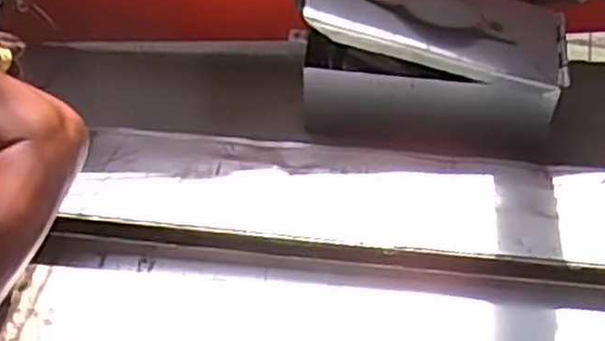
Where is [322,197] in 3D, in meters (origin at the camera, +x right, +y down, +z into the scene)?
(0.026, 0.034, 0.926)

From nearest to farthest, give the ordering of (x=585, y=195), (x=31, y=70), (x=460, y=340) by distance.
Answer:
1. (x=460, y=340)
2. (x=585, y=195)
3. (x=31, y=70)

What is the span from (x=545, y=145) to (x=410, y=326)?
371 mm

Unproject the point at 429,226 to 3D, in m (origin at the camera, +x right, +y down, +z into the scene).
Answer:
(0.157, 0.069, 0.896)

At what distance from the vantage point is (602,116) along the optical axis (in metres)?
1.076

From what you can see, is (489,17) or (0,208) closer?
(0,208)

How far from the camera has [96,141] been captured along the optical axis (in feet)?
3.425

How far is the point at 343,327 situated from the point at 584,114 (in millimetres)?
516

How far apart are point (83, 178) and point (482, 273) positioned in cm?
51.6

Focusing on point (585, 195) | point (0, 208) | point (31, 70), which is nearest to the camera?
point (0, 208)

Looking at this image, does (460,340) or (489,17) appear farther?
(489,17)

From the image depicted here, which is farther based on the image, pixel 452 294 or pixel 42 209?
pixel 452 294

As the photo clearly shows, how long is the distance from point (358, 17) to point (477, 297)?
0.392 meters

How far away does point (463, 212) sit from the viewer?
916 millimetres

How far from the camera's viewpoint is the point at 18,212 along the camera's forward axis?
603mm

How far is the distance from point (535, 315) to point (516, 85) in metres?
0.321

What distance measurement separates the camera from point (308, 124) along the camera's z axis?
106.0 centimetres

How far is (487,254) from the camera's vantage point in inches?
33.74

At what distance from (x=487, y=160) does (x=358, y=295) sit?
29.4 cm

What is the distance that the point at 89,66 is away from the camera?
1.329 meters

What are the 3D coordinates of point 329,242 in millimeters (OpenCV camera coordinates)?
(33, 86, 869)

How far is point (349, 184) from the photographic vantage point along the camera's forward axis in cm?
95.2

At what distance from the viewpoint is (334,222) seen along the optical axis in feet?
2.929
